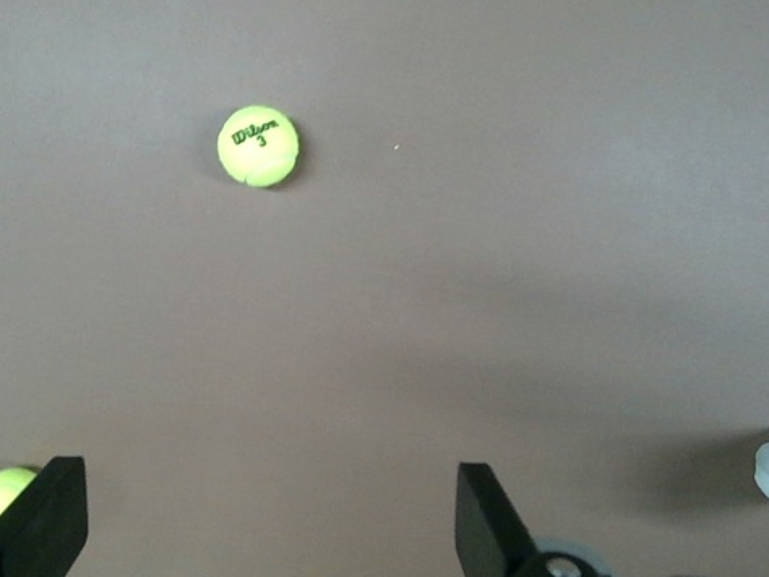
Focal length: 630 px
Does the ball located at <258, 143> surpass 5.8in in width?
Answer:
no
